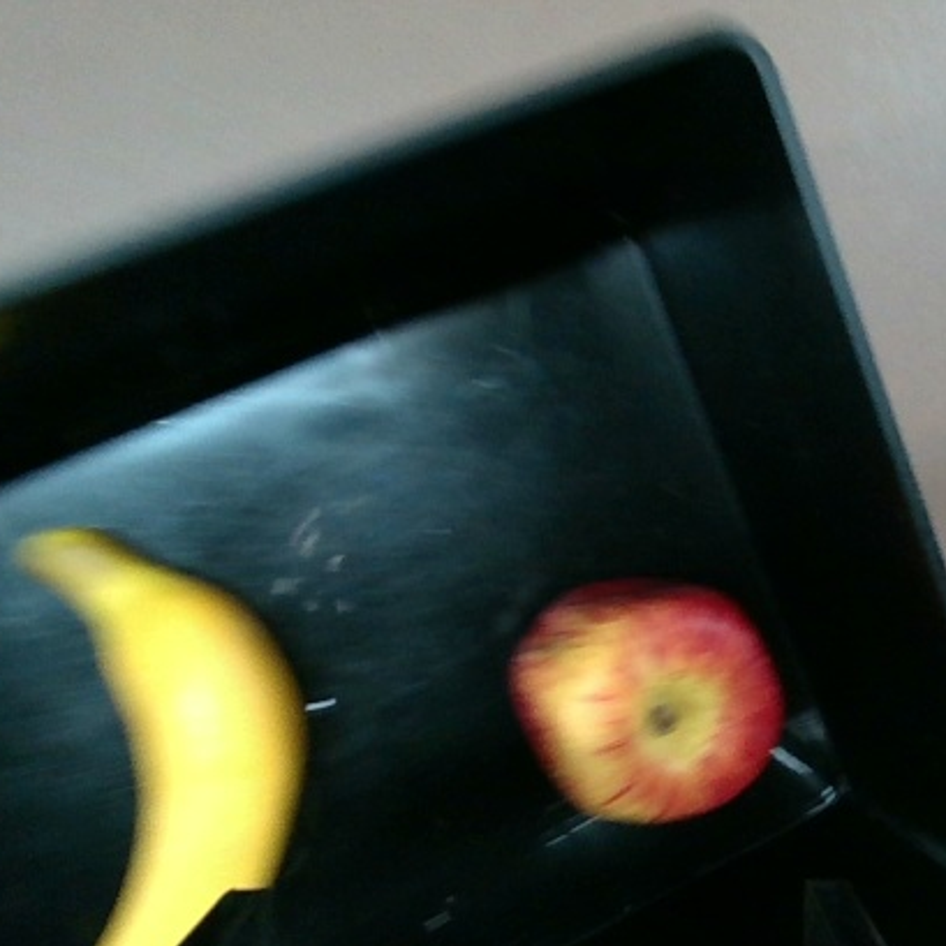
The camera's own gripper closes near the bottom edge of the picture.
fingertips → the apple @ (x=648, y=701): 8 centimeters.
